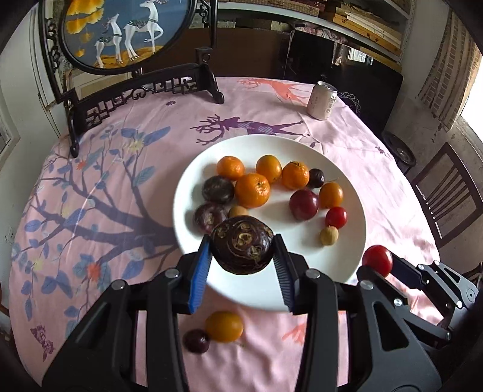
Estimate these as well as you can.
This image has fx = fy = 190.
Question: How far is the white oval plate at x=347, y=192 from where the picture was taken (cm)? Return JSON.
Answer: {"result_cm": 24.9}

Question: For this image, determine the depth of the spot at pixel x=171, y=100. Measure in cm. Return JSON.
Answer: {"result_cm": 40.8}

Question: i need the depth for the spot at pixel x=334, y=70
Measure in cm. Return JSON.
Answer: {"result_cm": 180.3}

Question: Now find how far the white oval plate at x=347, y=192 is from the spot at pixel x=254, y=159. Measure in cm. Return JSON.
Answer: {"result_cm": 15.5}

